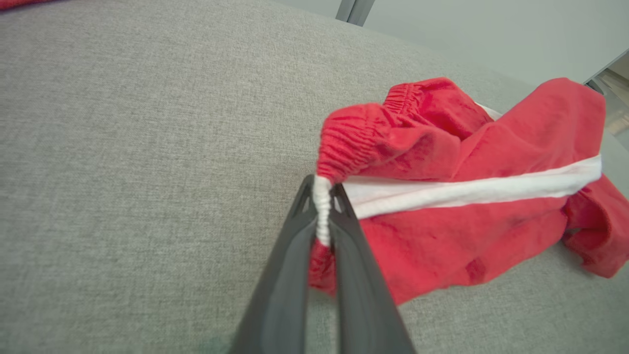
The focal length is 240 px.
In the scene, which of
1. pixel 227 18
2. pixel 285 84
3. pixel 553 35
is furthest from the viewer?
pixel 553 35

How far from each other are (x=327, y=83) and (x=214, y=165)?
0.118 m

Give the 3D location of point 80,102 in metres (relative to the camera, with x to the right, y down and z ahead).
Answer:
(-0.132, -0.038, 0.129)

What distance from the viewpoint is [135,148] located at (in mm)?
124

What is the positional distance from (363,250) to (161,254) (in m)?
0.090

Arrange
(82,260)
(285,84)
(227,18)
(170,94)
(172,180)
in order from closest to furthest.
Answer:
1. (82,260)
2. (172,180)
3. (170,94)
4. (285,84)
5. (227,18)

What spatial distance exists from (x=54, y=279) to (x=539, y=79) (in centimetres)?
119.8

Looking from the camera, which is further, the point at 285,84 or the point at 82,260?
the point at 285,84

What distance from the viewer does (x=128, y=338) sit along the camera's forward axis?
0.086m

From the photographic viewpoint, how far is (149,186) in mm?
116

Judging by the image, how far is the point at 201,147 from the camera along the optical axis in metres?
0.136

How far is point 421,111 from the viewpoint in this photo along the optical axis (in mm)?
186

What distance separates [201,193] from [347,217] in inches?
3.16

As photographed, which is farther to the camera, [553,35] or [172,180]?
[553,35]

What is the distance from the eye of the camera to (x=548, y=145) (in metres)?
0.149

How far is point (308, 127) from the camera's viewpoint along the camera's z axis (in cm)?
16.8

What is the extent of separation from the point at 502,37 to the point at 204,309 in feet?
3.017

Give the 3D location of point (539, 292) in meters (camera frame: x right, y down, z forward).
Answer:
(0.154, 0.085, 0.156)

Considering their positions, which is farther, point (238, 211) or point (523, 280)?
point (523, 280)

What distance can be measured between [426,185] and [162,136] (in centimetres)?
14.6

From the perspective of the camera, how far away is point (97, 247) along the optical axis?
0.097 m

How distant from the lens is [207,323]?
96 mm

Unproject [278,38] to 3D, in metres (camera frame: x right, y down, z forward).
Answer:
(-0.034, -0.122, 0.222)
